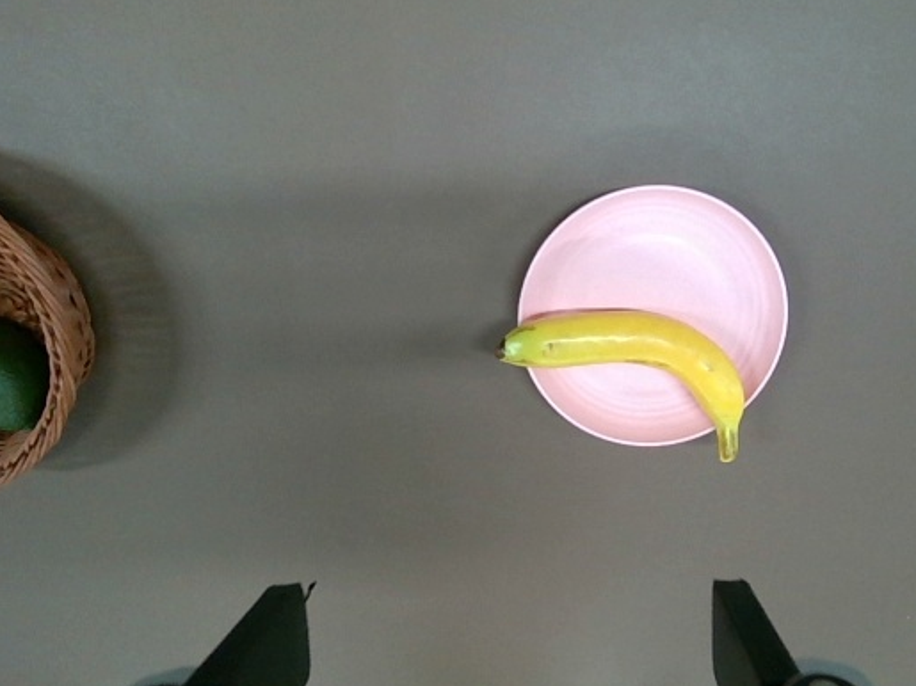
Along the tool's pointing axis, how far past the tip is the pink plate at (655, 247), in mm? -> Approx. 358 millimetres
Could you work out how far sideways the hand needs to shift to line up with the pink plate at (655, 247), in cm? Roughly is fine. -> 9 centimetres right
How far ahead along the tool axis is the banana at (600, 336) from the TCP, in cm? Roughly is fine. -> Approx. 33 centimetres
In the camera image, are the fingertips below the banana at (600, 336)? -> Yes
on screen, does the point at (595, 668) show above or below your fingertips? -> Below
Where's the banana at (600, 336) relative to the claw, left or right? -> Right
